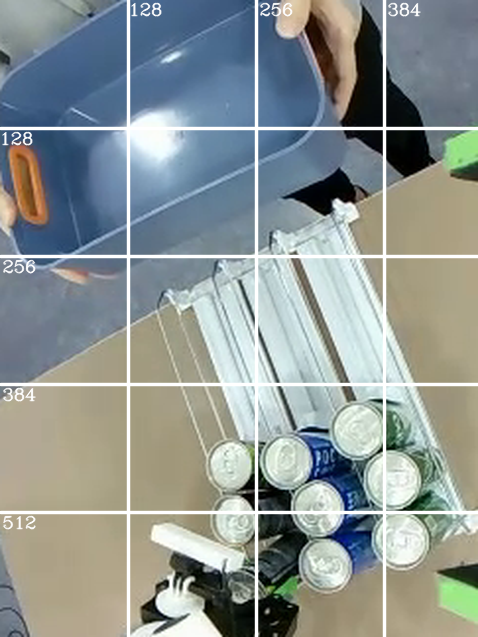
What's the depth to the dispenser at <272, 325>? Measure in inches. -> 31.7 inches
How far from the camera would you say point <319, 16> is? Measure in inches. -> 19.9 inches
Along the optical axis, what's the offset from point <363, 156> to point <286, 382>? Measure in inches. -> -36.6 inches
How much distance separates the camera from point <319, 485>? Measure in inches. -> 24.4 inches
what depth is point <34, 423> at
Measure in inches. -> 37.8 inches
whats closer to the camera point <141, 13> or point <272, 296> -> point <141, 13>
